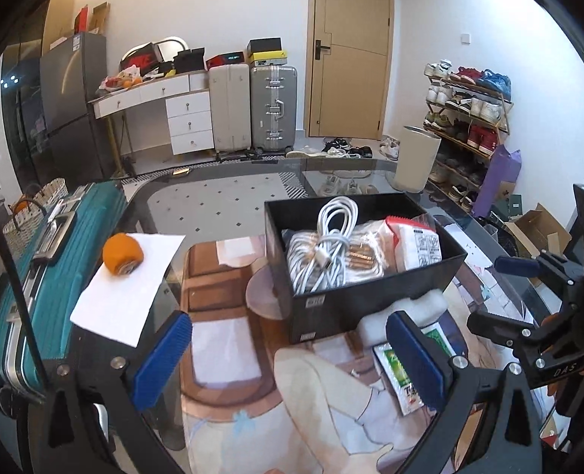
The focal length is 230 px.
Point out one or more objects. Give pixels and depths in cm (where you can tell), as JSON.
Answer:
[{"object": "red-and-white packet", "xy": [416, 239], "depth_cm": 19.4}, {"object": "orange", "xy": [122, 254], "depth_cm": 22.1}, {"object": "white paper sheet", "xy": [124, 288], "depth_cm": 21.9}, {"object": "teal suitcase", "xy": [46, 265]}, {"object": "green-and-white sachet", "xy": [404, 379]}, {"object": "bin", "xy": [416, 159], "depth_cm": 39.4}]

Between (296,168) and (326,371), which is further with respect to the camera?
(296,168)

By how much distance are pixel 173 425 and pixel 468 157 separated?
74.97 inches

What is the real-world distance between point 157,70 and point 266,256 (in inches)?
80.37

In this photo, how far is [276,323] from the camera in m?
0.20

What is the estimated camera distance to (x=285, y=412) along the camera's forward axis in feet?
0.46

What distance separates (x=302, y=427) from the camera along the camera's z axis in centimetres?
12.9

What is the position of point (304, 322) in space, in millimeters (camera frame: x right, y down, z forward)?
(9, 63, 164)

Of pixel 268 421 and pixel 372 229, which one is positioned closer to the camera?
pixel 268 421

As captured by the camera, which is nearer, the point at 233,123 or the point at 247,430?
the point at 247,430

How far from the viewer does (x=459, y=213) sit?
39.4 centimetres

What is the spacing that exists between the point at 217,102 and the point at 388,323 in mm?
1789

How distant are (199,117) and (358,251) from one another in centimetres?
174.1

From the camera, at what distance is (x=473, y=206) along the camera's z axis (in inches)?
46.14

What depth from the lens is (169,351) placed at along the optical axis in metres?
0.08

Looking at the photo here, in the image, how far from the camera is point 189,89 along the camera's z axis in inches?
52.13

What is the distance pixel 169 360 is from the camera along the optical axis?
75 millimetres

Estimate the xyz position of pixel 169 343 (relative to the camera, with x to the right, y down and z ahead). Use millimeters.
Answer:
(-51, 44, 79)
